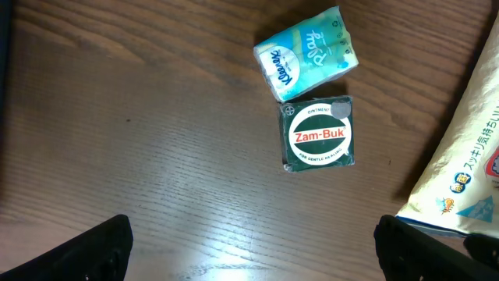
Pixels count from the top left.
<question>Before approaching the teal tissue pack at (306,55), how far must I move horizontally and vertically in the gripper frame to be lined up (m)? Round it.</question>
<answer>Shift 0.04 m to the right and 0.04 m up.</answer>
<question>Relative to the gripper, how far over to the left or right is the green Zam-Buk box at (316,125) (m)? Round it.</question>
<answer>Approximately 0.06 m to the right.</answer>
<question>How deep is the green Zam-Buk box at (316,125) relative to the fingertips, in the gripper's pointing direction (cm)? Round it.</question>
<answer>14 cm or so.</answer>
